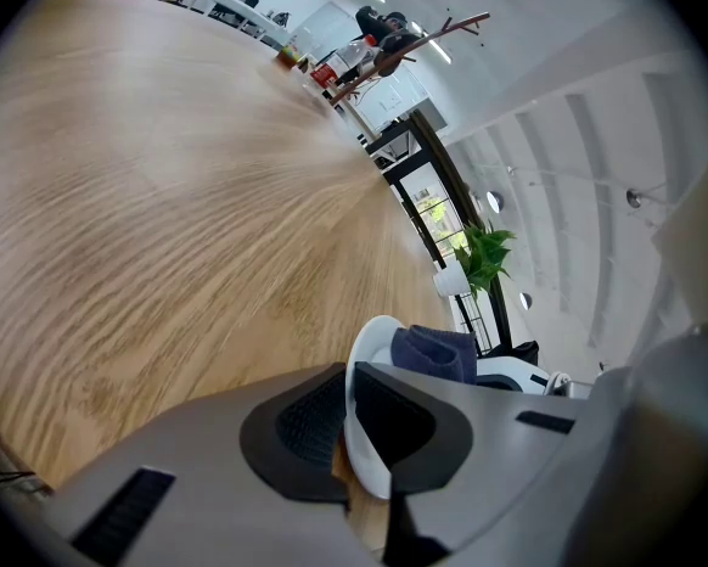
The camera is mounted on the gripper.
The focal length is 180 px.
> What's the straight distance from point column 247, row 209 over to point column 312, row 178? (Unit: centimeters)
10.4 centimeters
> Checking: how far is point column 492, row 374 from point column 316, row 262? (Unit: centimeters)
18.2 centimeters
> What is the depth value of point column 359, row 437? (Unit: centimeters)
10.4 centimeters
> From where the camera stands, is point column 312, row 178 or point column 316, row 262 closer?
point column 316, row 262
